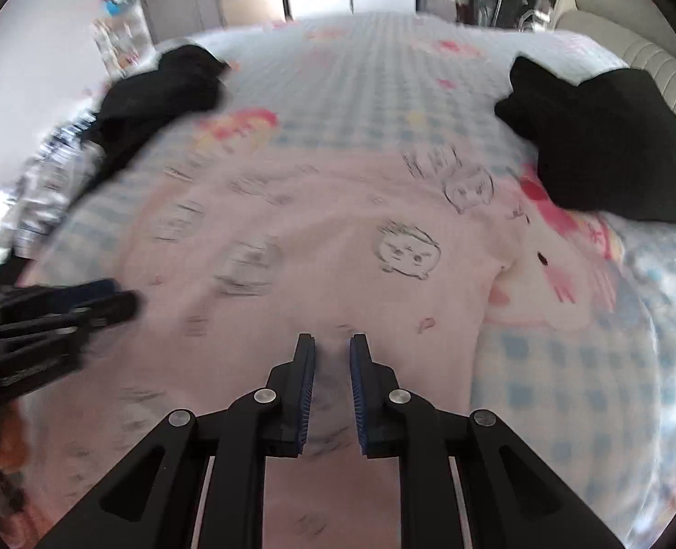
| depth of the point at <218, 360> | 13 cm. |
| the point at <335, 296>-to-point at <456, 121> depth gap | 10 cm. |
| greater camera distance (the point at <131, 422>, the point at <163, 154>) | The point at <163, 154>. |
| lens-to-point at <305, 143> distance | 23 cm. |
